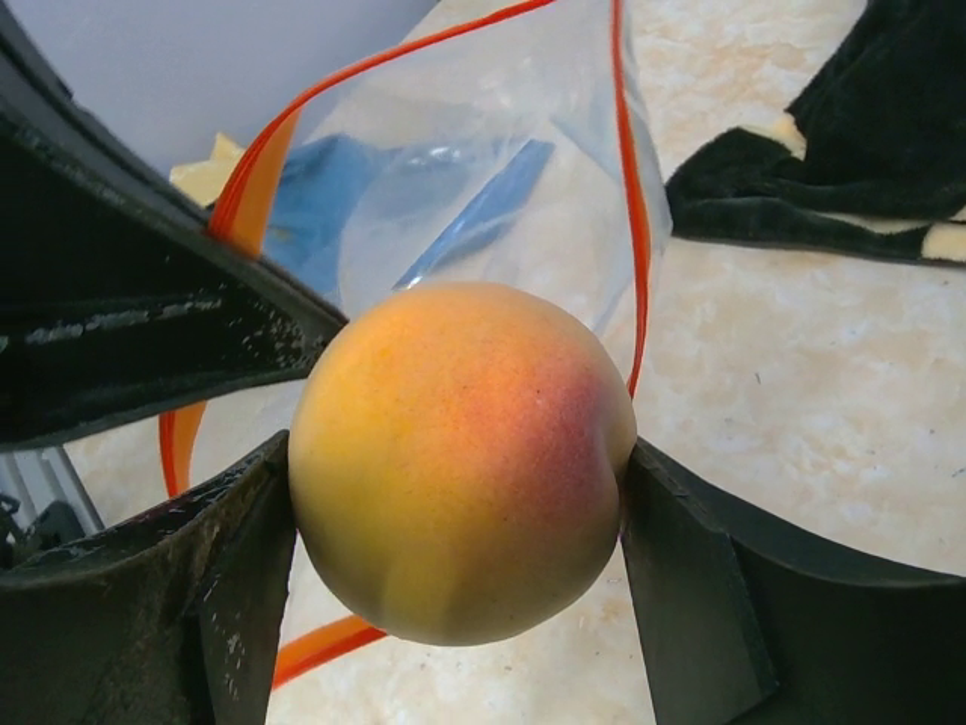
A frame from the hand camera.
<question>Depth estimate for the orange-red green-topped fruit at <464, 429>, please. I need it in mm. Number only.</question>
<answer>103</answer>
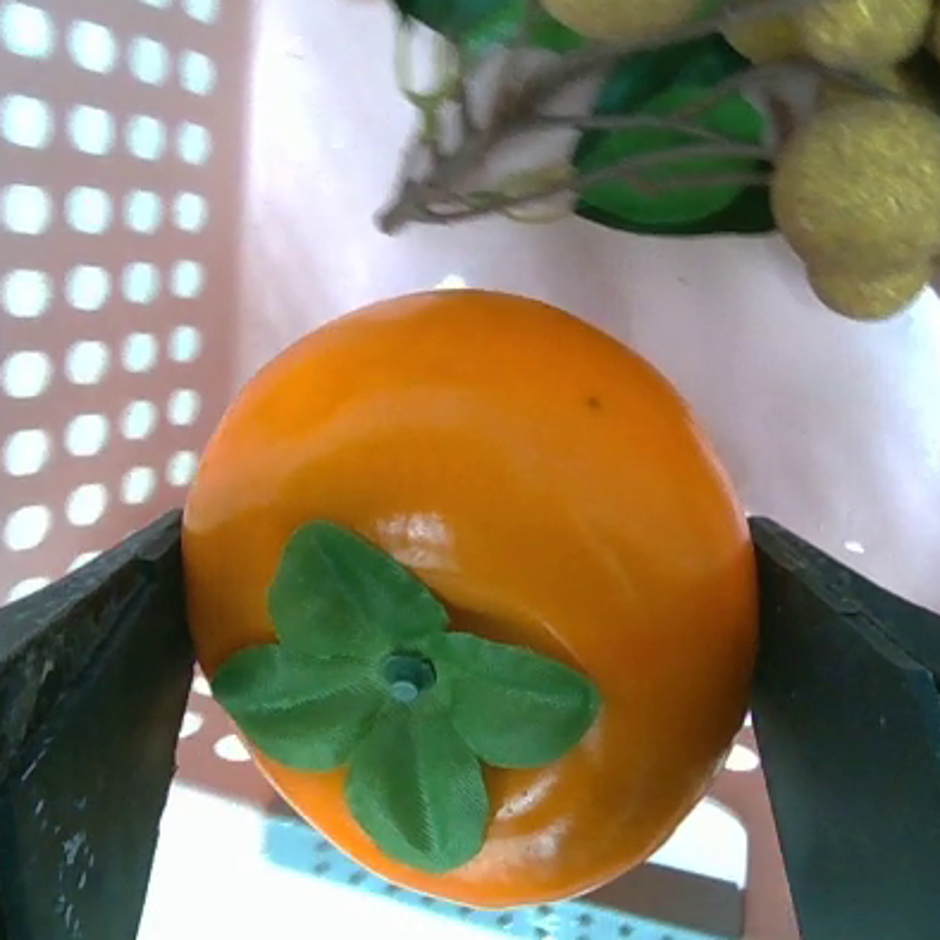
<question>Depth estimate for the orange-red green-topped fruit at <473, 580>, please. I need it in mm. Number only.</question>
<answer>101</answer>
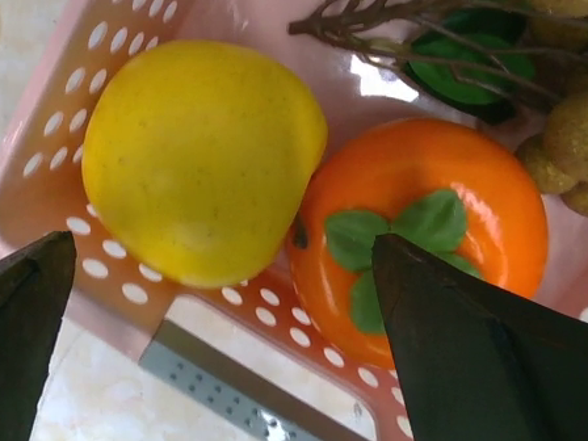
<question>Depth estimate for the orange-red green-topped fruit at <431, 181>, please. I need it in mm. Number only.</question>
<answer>156</answer>
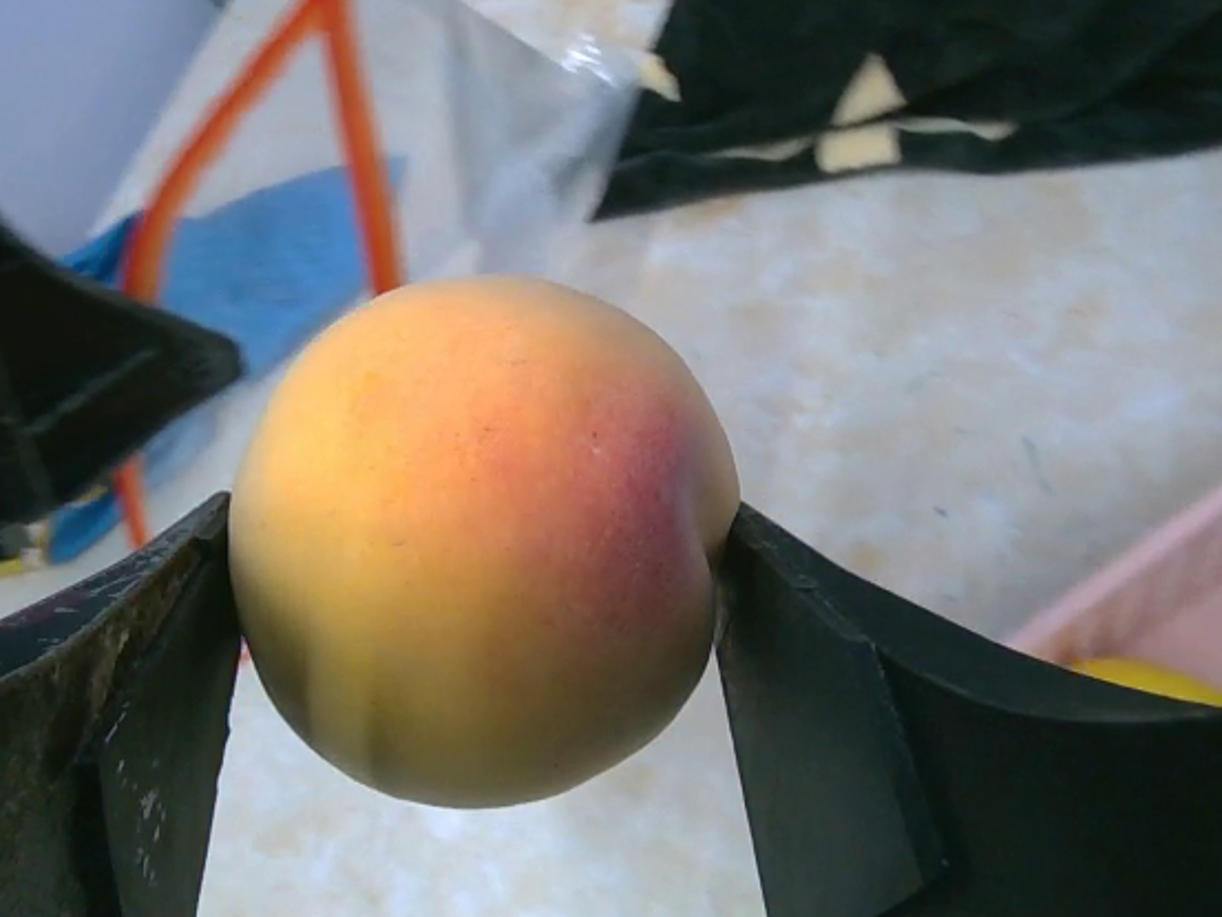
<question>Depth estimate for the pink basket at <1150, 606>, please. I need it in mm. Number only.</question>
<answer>261</answer>
